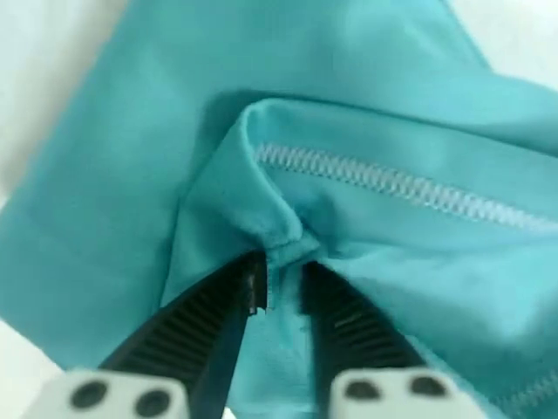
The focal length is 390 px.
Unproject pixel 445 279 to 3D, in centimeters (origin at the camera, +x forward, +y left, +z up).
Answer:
(12.0, -4.8, -2.1)

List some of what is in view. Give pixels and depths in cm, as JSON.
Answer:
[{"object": "hem", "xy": [392, 182], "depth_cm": 11.0}, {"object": "teal shirt", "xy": [367, 105], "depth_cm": 10.8}]

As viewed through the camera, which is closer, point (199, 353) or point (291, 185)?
point (199, 353)

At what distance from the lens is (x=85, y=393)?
0.236 feet

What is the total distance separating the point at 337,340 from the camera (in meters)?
0.09

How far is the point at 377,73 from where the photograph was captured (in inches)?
4.12

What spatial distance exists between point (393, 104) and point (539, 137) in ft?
0.14

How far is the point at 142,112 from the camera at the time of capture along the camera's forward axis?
0.380 ft

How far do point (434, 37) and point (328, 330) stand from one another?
0.263ft

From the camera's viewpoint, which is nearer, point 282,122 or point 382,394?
point 382,394

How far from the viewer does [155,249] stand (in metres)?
0.14

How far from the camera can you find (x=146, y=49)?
0.11 m

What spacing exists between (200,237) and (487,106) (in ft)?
0.31

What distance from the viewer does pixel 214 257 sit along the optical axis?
0.426 ft

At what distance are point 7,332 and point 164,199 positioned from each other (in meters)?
0.09

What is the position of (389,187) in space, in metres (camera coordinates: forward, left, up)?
(0.111, -0.029, 0.006)

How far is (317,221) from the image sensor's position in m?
0.12

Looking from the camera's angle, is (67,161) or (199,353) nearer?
(199,353)
